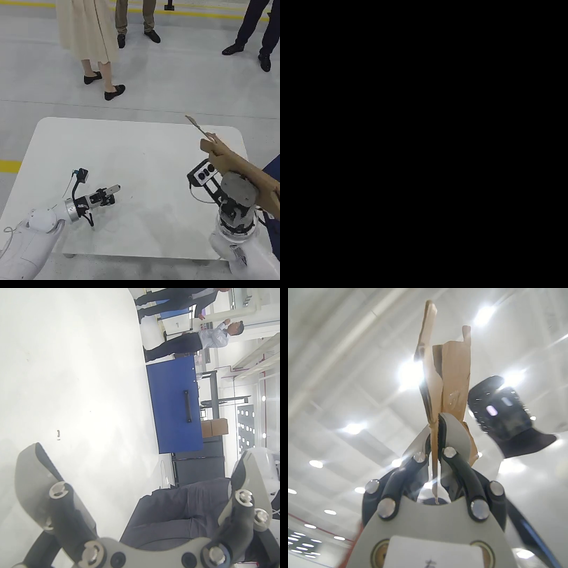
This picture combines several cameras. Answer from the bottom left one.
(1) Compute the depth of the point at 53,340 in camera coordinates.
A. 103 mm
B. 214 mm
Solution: B
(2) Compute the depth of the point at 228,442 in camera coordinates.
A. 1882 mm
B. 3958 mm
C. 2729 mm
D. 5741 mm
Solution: D
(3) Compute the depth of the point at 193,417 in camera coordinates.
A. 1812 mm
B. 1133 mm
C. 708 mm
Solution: C
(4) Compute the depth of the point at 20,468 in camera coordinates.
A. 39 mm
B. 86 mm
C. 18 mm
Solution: B
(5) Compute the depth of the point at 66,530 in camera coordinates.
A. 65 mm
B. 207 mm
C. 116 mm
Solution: A
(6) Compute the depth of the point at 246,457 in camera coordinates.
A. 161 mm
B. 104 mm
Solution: B
